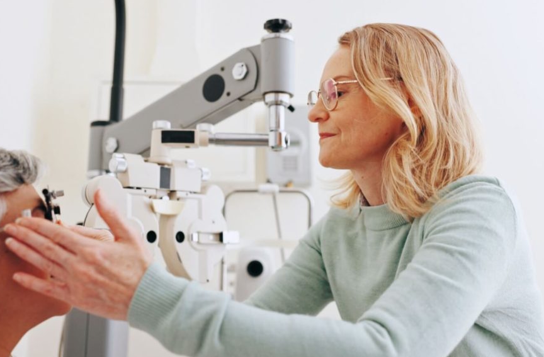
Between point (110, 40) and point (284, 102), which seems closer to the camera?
point (284, 102)

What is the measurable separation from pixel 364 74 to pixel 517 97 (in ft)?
4.93

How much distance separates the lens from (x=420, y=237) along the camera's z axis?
96 cm

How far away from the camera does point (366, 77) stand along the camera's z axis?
3.51 ft

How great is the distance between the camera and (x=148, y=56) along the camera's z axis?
2165mm

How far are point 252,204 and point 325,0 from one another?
39.6 inches

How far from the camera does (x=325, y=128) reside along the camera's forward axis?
113 cm

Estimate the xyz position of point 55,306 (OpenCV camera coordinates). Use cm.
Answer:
(-39, 23, 88)

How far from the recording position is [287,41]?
113cm

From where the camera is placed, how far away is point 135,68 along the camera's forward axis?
7.10ft

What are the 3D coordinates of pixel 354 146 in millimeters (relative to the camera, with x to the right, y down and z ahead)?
(183, -71, 1082)

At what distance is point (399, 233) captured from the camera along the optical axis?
1044 mm

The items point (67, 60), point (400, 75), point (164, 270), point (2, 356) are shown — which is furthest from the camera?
point (67, 60)

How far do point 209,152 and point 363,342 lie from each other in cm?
152

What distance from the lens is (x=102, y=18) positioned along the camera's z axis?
7.11 ft

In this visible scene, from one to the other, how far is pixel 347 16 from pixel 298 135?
2.06 feet

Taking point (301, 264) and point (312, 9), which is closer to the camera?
point (301, 264)

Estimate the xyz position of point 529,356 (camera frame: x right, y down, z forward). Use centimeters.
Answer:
(48, 33, 91)

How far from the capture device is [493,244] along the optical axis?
783mm

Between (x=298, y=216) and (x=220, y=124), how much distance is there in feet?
1.69

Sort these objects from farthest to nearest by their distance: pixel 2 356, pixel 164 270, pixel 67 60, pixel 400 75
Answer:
pixel 67 60 > pixel 400 75 > pixel 2 356 > pixel 164 270

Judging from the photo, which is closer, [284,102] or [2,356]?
[2,356]

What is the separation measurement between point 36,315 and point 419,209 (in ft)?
2.44
